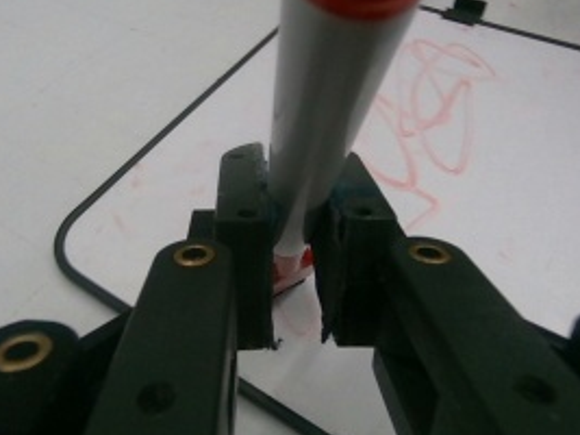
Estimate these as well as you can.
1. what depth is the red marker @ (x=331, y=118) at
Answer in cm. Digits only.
6.6
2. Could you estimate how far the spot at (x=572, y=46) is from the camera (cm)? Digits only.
22.4
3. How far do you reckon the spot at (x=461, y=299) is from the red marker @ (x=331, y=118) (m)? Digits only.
0.031
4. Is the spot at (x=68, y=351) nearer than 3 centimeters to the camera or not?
nope
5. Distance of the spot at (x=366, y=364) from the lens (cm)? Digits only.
13.0
